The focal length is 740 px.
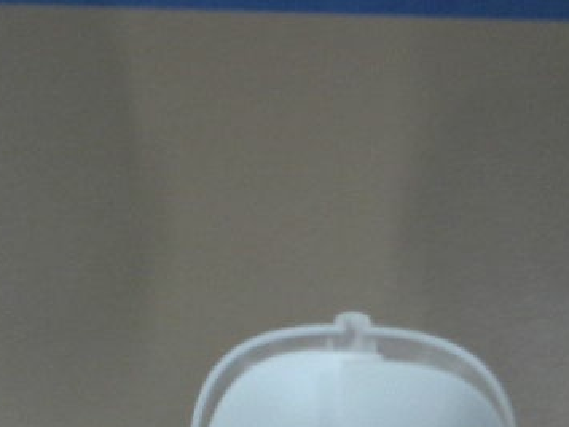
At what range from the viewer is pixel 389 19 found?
20.6 cm

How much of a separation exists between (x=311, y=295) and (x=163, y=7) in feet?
0.31

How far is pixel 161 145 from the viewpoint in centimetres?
21.0

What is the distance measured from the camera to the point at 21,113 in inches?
8.05

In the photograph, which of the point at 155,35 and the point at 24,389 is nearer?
the point at 155,35

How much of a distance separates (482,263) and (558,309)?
0.03 m

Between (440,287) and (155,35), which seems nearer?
(155,35)

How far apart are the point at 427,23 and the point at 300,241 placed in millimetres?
72

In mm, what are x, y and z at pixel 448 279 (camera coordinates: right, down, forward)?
(51, 21, 230)

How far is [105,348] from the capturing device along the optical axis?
0.23 meters

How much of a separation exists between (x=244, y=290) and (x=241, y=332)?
0.56 inches

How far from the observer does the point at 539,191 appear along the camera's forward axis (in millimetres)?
224

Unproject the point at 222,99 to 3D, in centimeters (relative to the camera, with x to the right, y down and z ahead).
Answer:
(-1.7, -3.2, 20.8)

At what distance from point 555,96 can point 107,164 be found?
13.1cm

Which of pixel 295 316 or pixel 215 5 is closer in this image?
pixel 215 5

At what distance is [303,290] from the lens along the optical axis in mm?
227

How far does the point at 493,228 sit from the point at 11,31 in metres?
0.15

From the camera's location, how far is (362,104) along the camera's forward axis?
211 millimetres

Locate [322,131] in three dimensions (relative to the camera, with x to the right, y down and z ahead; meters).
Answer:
(0.011, -0.023, 0.213)

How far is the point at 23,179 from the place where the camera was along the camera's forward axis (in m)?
0.21

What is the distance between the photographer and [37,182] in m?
0.21
